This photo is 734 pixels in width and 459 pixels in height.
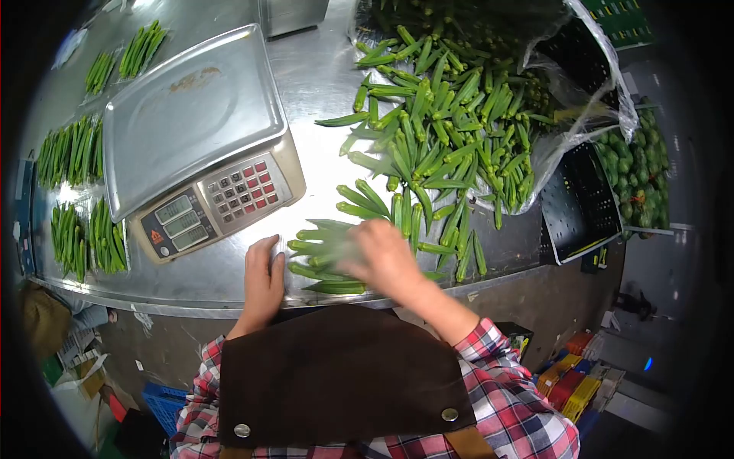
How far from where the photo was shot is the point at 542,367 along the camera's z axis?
1.83 meters

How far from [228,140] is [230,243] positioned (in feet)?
0.61

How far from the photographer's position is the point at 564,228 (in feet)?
2.68

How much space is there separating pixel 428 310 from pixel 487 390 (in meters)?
0.16

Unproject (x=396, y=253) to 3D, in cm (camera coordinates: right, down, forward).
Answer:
(3.4, 3.3, 32.1)

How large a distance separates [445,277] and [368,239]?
273mm

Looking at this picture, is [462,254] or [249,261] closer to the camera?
[249,261]

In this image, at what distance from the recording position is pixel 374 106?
1.380 ft

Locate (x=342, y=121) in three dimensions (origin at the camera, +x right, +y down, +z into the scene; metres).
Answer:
(-0.054, -0.200, 0.398)

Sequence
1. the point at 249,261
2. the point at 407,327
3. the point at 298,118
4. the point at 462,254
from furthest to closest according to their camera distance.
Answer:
the point at 462,254, the point at 298,118, the point at 249,261, the point at 407,327

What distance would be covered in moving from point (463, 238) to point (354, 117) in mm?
342

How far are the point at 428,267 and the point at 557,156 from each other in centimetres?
46.2

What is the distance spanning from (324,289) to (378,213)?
171mm

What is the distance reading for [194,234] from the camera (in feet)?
1.03

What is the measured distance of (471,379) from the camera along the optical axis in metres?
0.18

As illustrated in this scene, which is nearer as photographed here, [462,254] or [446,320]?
[446,320]

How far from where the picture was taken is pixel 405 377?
0.18 m

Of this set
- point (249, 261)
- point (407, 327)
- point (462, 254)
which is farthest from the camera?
point (462, 254)

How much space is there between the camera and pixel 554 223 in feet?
2.76

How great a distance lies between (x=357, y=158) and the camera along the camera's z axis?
0.41 metres

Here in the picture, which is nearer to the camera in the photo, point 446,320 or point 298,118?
point 446,320

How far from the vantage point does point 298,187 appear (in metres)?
0.37

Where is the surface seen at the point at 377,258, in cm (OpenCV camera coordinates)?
(0.8, 3.8, 31.9)
